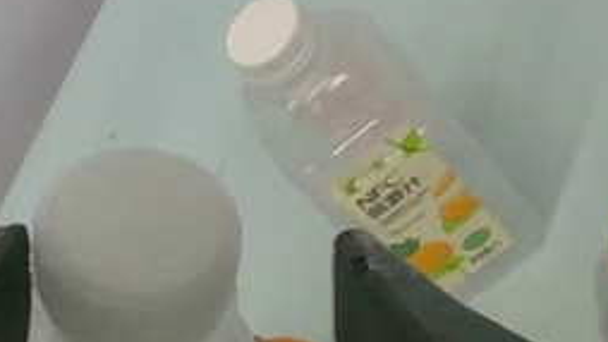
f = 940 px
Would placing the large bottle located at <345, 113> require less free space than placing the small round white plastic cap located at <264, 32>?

no

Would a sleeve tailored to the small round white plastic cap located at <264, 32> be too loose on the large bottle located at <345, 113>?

no

